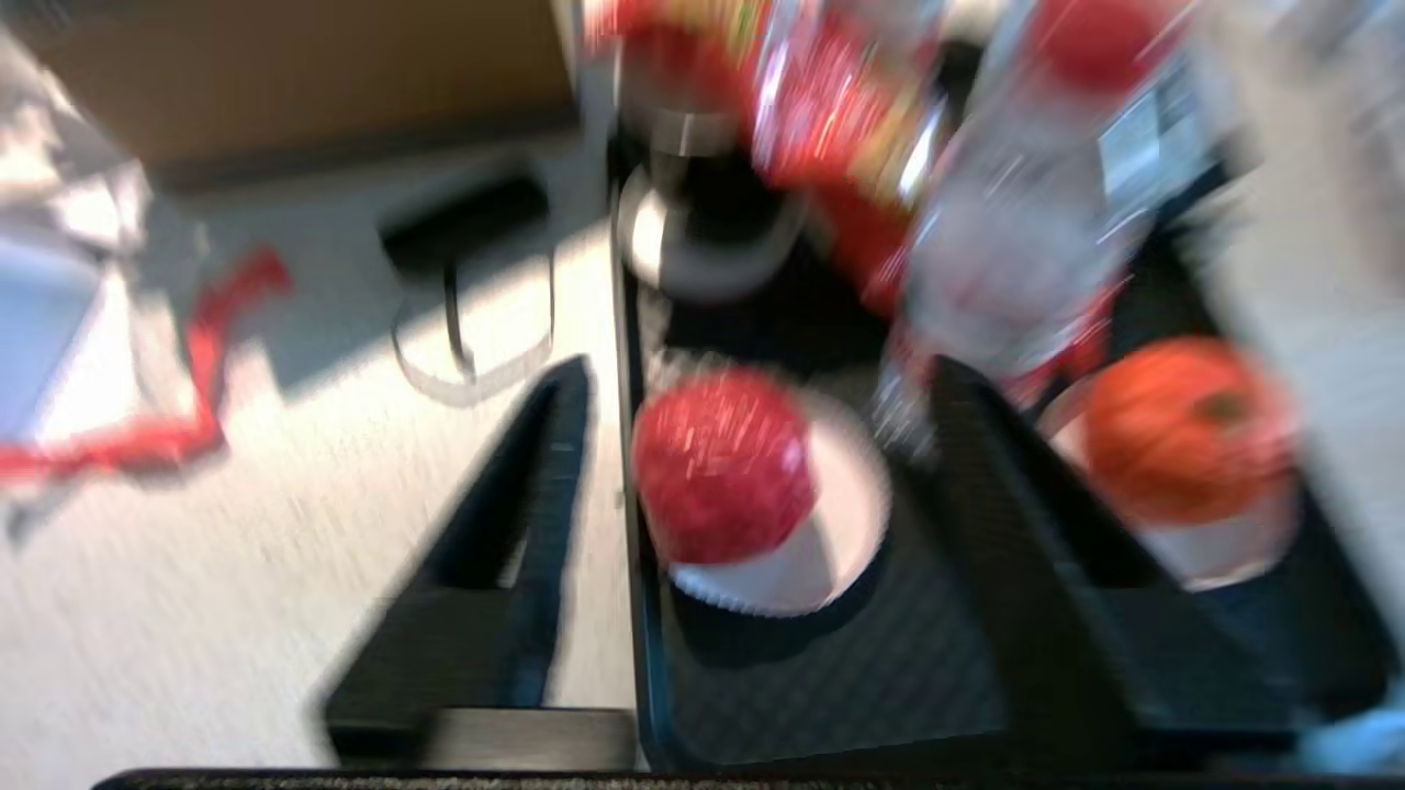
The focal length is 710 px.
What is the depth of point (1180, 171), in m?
0.356
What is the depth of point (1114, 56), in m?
0.161
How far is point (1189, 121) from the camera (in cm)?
35.5
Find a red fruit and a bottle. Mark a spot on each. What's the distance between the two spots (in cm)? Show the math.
Red fruit: at (725, 481), depth ≈ 26.4 cm
Bottle: at (1026, 243), depth ≈ 20.7 cm
Gap in the image plane ≈ 11.7 cm
Depth gap = 26.4 − 20.7 = 5.7 cm
Total distance = √(gap in the image plane² + depth gap²) = √(11.7² + 5.7²) = 13.0 cm
